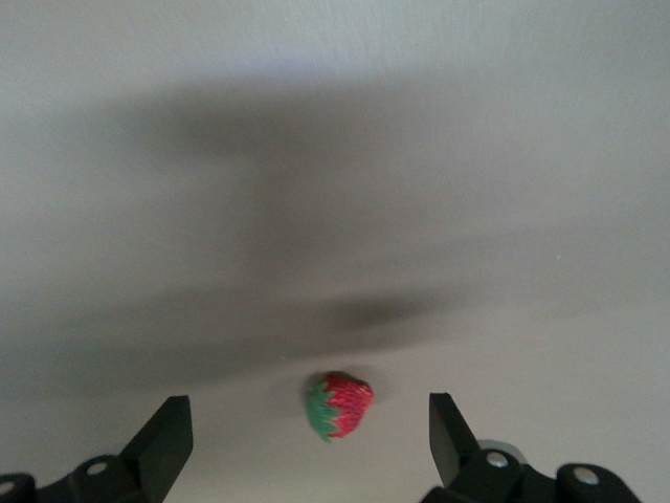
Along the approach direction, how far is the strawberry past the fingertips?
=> 4 cm
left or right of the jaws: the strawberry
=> Right
